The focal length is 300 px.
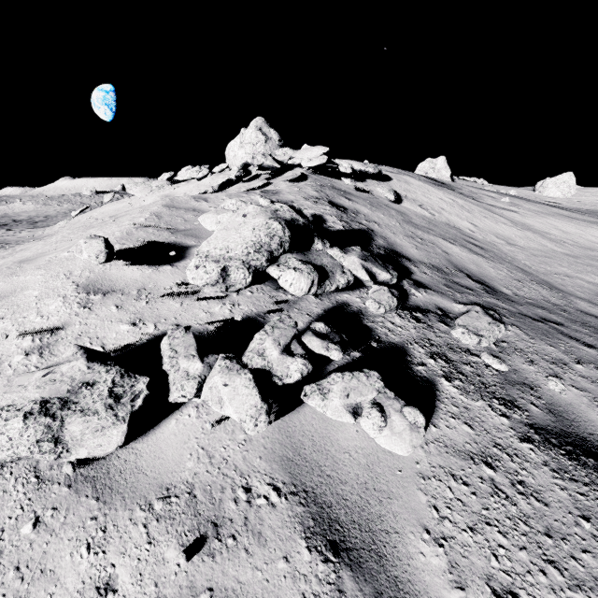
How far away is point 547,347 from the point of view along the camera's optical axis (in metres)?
4.05

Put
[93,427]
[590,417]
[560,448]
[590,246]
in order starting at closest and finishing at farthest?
[93,427] → [560,448] → [590,417] → [590,246]

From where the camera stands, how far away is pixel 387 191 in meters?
10.9

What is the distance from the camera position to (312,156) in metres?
11.6

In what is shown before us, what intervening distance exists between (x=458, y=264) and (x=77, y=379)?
6945 millimetres

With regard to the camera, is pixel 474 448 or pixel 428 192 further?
pixel 428 192

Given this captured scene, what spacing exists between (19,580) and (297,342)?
220cm

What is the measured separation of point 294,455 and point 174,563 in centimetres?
93

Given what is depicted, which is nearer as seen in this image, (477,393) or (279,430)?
(279,430)

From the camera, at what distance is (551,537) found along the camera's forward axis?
204 cm

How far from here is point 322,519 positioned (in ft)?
6.32

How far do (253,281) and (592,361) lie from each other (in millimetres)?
4604

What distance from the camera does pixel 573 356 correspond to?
13.1 ft

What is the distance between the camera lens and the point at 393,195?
1077 cm

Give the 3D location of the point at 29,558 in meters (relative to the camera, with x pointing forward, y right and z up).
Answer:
(1.66, -1.50, -1.44)

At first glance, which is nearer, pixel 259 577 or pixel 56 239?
pixel 259 577

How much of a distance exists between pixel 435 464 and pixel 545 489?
857 mm

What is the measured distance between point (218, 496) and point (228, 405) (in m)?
0.57

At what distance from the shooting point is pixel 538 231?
1266 cm

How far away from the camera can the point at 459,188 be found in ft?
58.3

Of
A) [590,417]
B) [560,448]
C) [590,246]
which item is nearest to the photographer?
[560,448]

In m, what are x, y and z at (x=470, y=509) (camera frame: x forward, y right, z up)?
(2.11, 1.21, -1.49)

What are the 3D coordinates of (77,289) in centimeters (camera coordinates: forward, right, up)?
(362, -269, 12)
